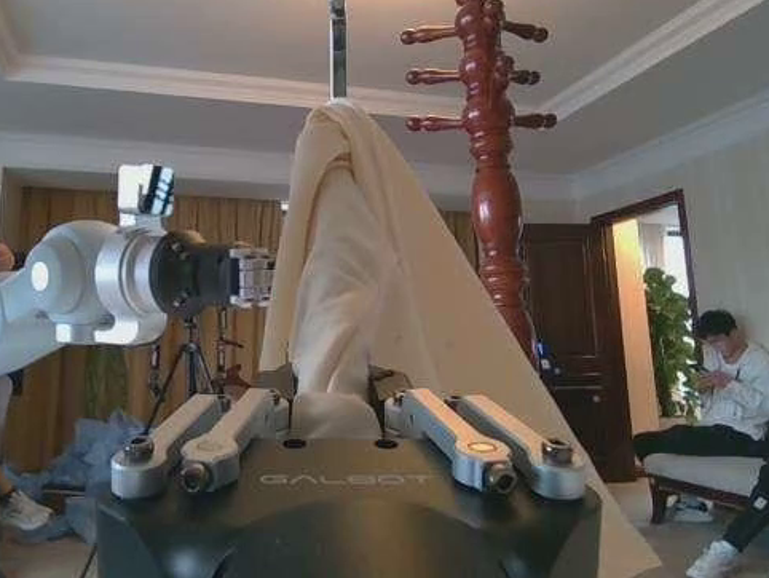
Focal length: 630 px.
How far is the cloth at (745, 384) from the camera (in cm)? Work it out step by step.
Actual size ≈ 51.3 cm
Edge pixels: (743, 431), (747, 343)
Apparent size = sqrt((747 - 743)^2 + (431 - 343)^2) = 88 px
Depth = focal length * actual size / apparent size = 630 * 51.3 / 88 = 367.3 cm
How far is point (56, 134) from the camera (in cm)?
441.4
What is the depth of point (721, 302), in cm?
402.9
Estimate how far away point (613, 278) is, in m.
5.052
